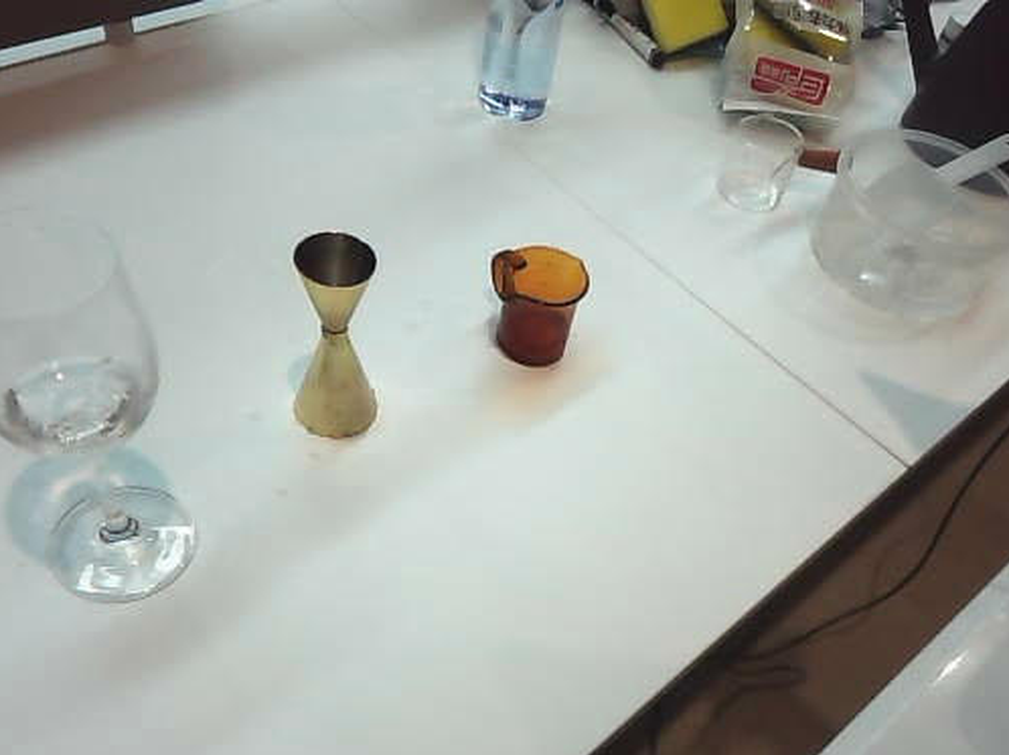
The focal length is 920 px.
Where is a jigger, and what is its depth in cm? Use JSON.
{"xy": [335, 405], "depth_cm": 56.8}
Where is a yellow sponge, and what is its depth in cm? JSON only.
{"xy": [685, 31], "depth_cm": 90.1}
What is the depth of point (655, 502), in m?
0.595
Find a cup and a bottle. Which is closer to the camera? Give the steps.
Cup: at (541, 282), depth ≈ 63.3 cm
Bottle: at (533, 51), depth ≈ 77.0 cm
Depths: 63.3 < 77.0
Closer: cup
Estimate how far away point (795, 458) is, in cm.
63.7
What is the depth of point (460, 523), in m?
0.562
